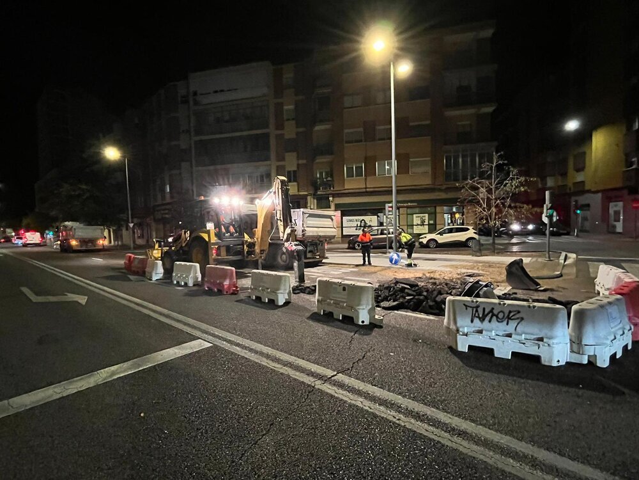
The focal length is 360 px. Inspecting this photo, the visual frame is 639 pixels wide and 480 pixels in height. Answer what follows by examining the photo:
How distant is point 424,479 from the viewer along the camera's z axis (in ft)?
7.88

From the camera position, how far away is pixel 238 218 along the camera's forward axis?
13.8 metres

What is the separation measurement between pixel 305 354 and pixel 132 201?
48.3 meters

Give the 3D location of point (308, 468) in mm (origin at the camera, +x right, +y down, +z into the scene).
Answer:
(-74, 1599, 2543)

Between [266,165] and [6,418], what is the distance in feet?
110

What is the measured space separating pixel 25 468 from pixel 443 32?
1379 inches

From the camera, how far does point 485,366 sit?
4254 mm

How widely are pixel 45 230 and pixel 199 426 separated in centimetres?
6886

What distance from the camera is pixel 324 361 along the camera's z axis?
453 cm

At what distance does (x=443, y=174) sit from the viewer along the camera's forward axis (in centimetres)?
2995

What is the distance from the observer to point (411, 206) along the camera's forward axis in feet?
99.8

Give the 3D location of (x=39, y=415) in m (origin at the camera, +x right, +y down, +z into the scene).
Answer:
(-2.60, 1.63, 3.38)

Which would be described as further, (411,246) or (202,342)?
(411,246)

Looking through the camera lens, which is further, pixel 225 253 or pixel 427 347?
pixel 225 253

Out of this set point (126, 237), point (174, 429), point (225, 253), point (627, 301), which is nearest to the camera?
point (174, 429)

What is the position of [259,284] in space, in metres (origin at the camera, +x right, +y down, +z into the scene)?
(-1.38, 1.02, 8.33)

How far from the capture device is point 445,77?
30.2 meters

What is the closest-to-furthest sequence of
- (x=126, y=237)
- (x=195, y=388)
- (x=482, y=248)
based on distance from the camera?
(x=195, y=388)
(x=482, y=248)
(x=126, y=237)

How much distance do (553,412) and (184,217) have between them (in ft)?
42.6

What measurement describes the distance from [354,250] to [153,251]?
12657 millimetres

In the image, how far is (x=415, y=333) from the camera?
5.61 metres

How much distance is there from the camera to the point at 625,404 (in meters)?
3.33

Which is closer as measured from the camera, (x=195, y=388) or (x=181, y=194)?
(x=195, y=388)
